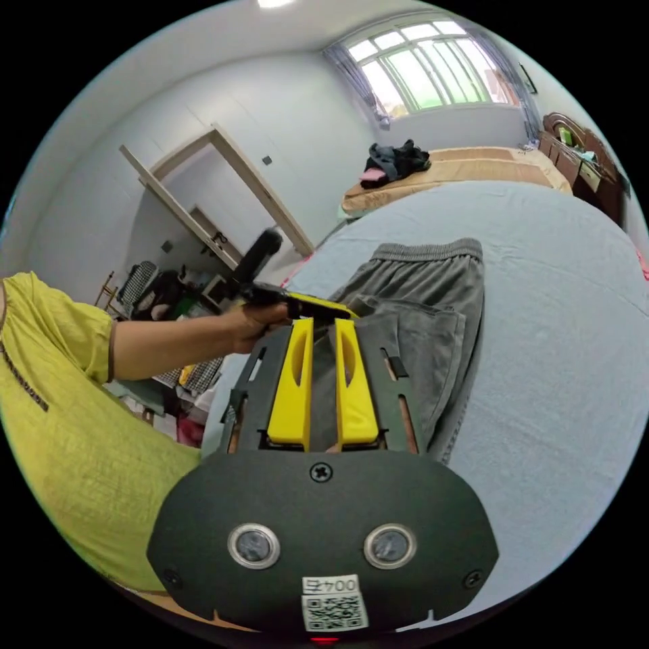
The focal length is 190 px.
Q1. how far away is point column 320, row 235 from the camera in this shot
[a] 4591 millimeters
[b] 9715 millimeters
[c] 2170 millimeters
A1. c

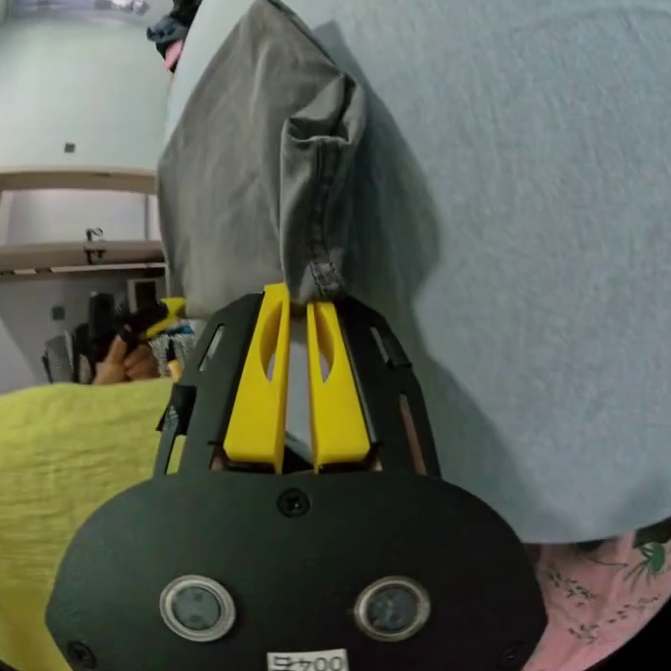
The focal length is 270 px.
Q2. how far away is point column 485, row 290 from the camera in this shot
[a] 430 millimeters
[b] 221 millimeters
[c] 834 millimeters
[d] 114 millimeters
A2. d

